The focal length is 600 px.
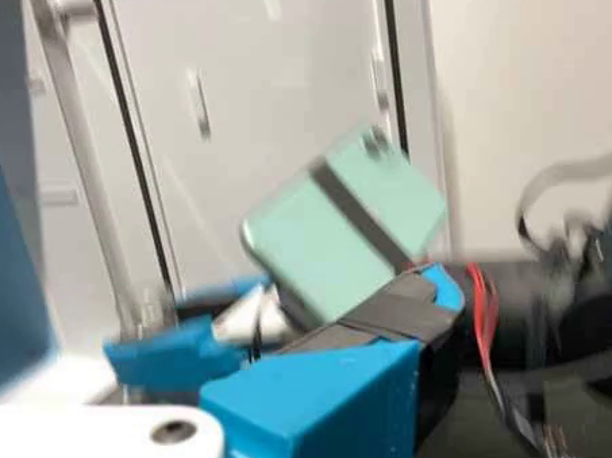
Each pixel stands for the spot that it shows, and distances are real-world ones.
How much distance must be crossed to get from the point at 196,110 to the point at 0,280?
26.1cm

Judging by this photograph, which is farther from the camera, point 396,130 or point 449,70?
point 449,70

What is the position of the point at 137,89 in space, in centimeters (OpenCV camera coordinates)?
(-12.8, -10.6, 46.9)

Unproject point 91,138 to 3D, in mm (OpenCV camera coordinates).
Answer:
(-166, -71, 484)

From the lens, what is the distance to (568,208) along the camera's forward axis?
0.595 meters

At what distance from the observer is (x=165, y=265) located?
0.515 m

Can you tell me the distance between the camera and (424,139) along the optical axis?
1.561 feet

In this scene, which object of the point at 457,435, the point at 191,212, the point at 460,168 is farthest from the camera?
the point at 460,168

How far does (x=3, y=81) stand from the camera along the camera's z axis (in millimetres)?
482

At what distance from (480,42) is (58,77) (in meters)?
0.368

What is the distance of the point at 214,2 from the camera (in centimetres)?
44.7

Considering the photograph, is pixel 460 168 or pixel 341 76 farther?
pixel 460 168

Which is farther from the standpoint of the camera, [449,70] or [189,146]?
[449,70]

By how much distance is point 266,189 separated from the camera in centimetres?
49.4

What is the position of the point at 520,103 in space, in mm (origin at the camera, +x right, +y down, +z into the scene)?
(209, -122, 576)

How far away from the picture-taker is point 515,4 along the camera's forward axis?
0.544 meters

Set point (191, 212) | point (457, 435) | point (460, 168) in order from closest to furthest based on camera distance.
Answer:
point (457, 435), point (191, 212), point (460, 168)

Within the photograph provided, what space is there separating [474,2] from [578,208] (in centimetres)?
22.6

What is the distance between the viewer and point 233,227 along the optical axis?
1.660 ft

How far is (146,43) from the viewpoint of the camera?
1.507 feet

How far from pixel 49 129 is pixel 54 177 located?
40mm

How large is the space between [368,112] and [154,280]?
227 mm

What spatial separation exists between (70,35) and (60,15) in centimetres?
1.5
